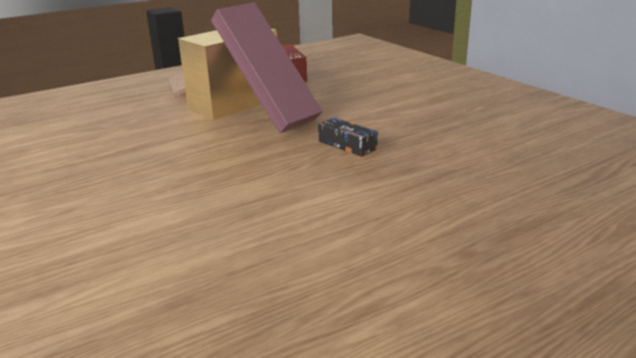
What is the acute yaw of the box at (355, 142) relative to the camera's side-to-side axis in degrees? 44
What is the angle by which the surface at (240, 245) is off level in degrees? 0
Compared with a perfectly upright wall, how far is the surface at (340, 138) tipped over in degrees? 0
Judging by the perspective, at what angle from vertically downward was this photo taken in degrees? 63
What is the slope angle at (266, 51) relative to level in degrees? 44
